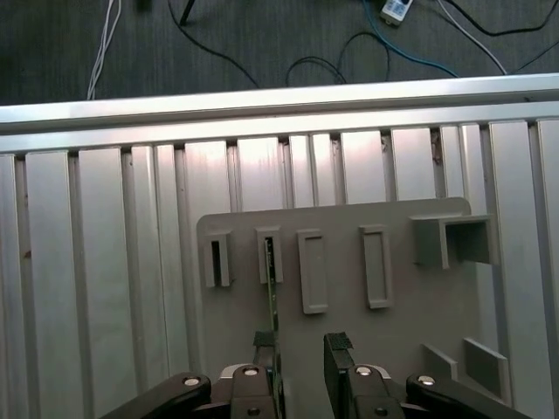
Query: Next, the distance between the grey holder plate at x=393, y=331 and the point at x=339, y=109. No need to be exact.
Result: 18 cm.
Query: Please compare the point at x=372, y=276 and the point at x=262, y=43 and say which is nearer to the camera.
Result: The point at x=372, y=276.
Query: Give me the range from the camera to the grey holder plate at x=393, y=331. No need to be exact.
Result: 26 cm.
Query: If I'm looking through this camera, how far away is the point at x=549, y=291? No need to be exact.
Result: 27 cm.
